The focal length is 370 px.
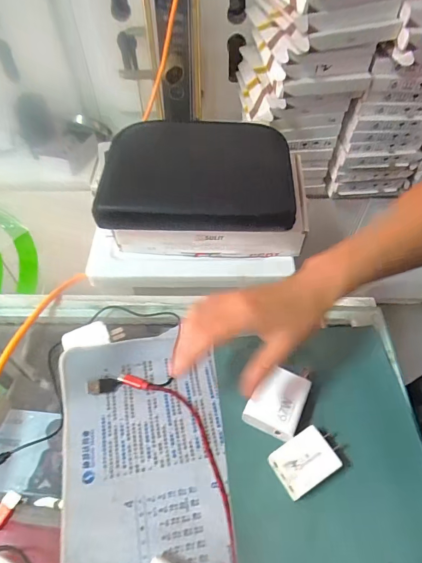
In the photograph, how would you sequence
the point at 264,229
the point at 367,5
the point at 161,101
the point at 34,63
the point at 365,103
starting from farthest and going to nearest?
the point at 34,63 → the point at 161,101 → the point at 365,103 → the point at 367,5 → the point at 264,229

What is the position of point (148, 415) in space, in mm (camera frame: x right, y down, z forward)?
(-62, 133, 367)

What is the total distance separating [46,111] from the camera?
1.031 m

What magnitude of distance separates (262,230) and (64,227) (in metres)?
0.824

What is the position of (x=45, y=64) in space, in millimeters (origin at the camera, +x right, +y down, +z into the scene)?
(-463, -607, 1040)

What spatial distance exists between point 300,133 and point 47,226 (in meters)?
0.772

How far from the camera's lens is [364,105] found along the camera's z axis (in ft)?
2.647

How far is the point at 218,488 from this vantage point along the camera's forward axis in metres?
0.329

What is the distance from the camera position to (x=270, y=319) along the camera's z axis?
0.955 feet

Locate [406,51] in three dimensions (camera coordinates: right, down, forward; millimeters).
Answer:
(364, -429, 697)

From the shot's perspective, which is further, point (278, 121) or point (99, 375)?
point (278, 121)

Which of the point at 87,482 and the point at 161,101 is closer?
the point at 87,482

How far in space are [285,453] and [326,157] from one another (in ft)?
2.618

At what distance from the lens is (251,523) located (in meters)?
0.314

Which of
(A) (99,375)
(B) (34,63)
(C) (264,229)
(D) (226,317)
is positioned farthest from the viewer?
(B) (34,63)

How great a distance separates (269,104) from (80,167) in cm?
53.5

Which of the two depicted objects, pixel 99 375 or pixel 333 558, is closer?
pixel 333 558

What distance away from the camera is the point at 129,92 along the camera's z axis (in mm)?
1067

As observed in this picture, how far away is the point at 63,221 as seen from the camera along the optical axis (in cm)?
111.3

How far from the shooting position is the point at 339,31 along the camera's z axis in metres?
0.687

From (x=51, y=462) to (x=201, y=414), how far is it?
0.249m

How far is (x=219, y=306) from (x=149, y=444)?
0.505ft

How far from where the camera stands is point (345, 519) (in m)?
0.316
